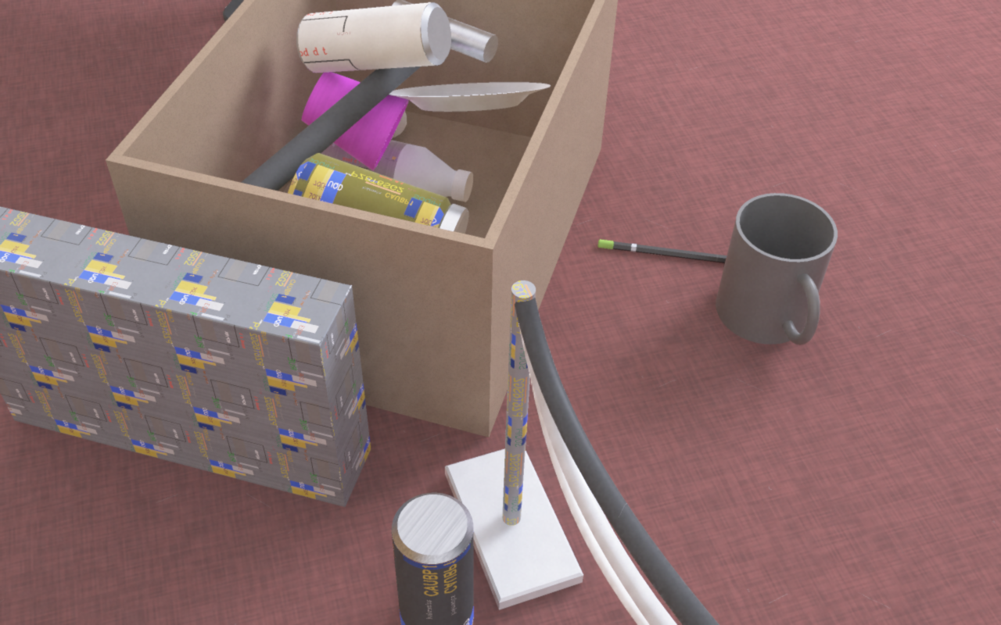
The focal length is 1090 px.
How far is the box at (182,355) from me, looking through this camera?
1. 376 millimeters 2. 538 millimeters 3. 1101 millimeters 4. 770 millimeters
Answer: 4
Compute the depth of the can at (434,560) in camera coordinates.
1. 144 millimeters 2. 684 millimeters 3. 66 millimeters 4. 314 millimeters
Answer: 2
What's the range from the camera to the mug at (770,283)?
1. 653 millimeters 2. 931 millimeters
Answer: 2
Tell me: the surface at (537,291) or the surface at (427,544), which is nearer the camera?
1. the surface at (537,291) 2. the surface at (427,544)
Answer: 2
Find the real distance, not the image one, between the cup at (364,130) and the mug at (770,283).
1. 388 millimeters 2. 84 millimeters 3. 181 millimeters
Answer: 1
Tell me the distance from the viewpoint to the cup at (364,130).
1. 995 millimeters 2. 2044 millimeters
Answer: 1
